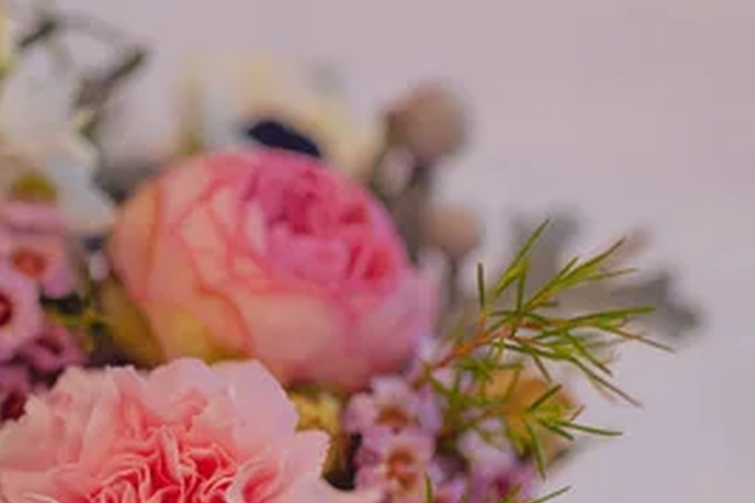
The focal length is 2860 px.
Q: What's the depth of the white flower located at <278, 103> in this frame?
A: 26.0 inches
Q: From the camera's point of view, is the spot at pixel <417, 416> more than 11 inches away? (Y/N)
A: Y
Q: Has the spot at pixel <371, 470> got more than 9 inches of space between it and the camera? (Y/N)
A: Y
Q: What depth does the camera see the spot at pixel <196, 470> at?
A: 19.8 inches
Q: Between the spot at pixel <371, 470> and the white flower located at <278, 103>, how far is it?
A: 5.8 inches
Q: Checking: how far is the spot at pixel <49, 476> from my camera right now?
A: 20.1 inches
